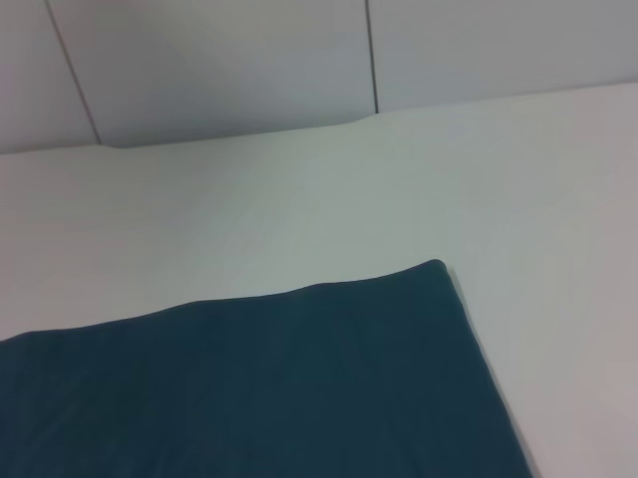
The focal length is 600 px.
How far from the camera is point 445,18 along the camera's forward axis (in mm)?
702

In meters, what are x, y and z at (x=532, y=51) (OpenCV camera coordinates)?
(0.246, -0.225, 0.720)

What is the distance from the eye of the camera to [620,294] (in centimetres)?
43.9

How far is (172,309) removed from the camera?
50.1 cm

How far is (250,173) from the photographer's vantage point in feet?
2.279

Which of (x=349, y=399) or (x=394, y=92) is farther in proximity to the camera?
(x=394, y=92)

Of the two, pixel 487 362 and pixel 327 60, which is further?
pixel 327 60

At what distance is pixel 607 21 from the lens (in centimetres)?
69.4

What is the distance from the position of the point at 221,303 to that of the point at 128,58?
41.3 centimetres

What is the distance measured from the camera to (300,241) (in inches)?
22.03

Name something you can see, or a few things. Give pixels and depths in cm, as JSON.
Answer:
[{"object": "blue shirt", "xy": [300, 389], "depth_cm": 40.6}]

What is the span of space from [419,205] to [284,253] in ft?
0.459

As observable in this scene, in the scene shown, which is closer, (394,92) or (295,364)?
(295,364)

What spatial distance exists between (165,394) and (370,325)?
0.502 feet

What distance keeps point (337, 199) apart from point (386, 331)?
0.682ft

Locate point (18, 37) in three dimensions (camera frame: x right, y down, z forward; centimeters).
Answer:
(-37.7, -25.1, 75.0)

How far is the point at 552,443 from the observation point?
0.345 meters

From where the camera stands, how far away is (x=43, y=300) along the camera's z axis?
543 millimetres
